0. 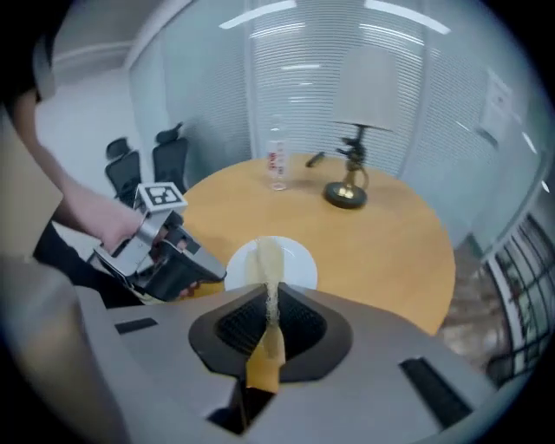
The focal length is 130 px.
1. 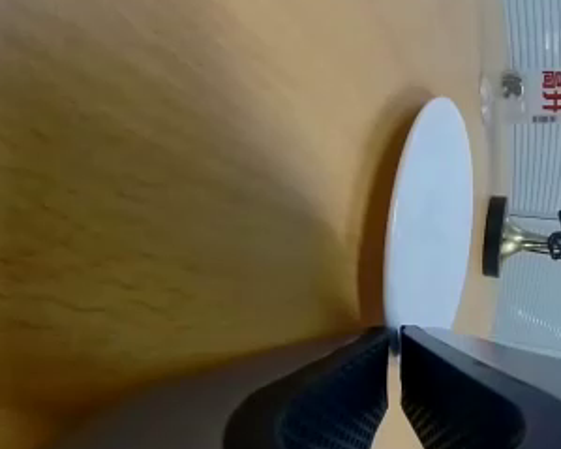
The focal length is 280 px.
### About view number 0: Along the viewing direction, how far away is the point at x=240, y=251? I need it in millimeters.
approx. 247 mm

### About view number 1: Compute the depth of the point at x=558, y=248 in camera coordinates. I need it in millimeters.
approx. 272 mm

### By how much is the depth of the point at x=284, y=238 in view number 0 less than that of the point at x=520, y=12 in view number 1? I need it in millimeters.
147 mm

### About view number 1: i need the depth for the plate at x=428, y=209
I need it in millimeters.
approx. 134 mm

